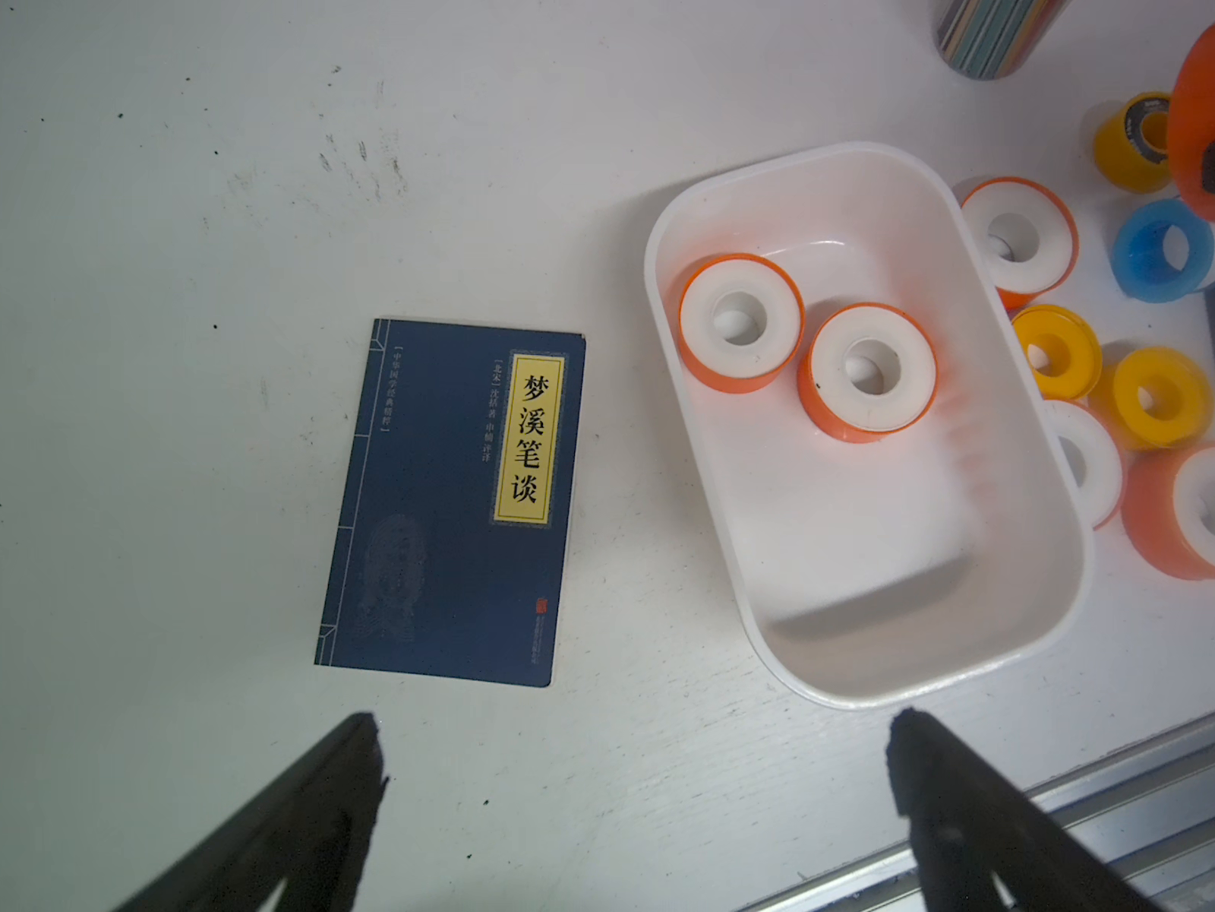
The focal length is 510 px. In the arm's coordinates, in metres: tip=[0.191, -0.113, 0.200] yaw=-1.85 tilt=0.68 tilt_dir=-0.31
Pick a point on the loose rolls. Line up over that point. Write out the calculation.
Loose rolls: pixel (1153, 400)
Spot straight below the gripper: (644, 625)
Gap right in the picture ≈ 0.307 m
Gap up in the picture ≈ 0.119 m
Picture right, in the arm's axes = (cos(yaw), sin(yaw)) = (cos(-1.85), sin(-1.85)) = (-0.276, -0.961)
Picture up, in the arm's axes = (-sin(yaw), cos(yaw)) = (0.961, -0.276)
Move = gap right × picture right + gap up × picture up = 0.307 × (-0.276, -0.961) + 0.119 × (0.961, -0.276) = (0.030, -0.328) m
New position = tip + move = (0.191, -0.113) + (0.030, -0.328) = (0.221, -0.441) m
Distance to move = √(0.030² + (-0.328)²) = 0.329 m
Already lined up (within 0.02 m)? 0.329 ≥ 0.02, so no
